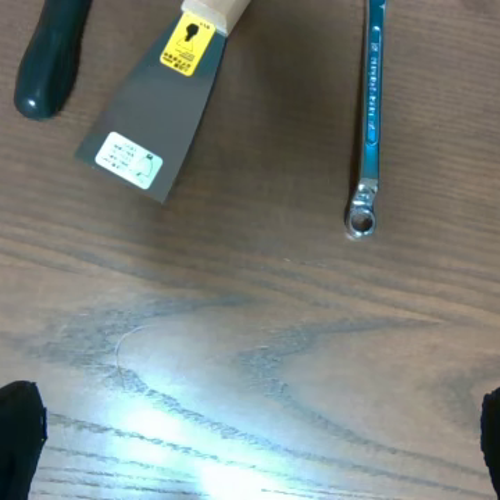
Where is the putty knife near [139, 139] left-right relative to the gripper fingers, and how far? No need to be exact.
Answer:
That's 6 centimetres to the left.
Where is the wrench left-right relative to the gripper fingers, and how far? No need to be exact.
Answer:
That's 5 centimetres to the right.
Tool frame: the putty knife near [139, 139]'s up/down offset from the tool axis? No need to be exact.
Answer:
You need 2 centimetres up.
